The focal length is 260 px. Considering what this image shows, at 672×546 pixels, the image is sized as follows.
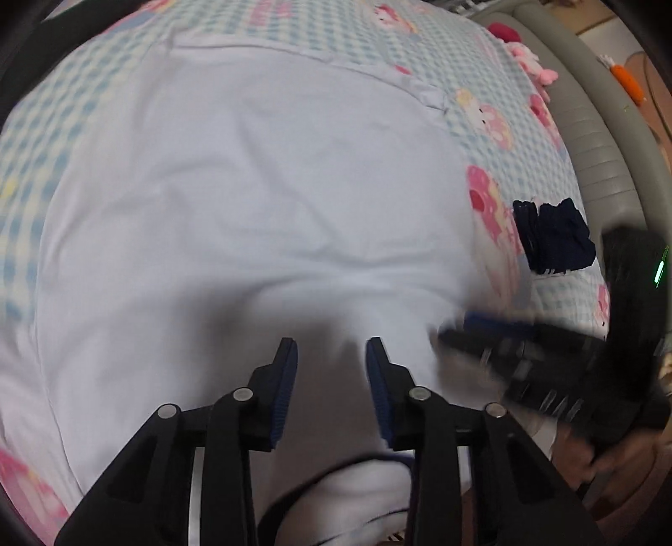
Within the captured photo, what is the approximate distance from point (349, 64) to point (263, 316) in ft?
0.984

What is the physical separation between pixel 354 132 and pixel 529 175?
0.432 meters

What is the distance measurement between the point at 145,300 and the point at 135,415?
0.061 m

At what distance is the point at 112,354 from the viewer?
0.093 meters

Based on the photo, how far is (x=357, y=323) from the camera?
0.161 meters

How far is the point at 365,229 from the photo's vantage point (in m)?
0.183

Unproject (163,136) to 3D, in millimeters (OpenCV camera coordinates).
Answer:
(-113, -97, 131)

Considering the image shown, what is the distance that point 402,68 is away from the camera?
0.300 metres

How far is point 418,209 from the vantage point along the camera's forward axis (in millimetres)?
214

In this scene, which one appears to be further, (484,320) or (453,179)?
(453,179)

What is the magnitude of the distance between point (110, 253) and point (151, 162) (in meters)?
0.064

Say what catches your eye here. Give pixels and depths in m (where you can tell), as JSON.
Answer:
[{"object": "white garment", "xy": [252, 202], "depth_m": 0.149}, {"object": "checked bedsheet", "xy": [495, 54]}]

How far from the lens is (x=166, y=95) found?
0.137 metres

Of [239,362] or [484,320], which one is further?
[484,320]

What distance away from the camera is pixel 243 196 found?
0.148 meters

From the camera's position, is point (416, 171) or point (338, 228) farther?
point (416, 171)

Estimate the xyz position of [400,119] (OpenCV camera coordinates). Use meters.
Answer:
(0.078, -0.173, 0.237)

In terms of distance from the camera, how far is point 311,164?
176mm
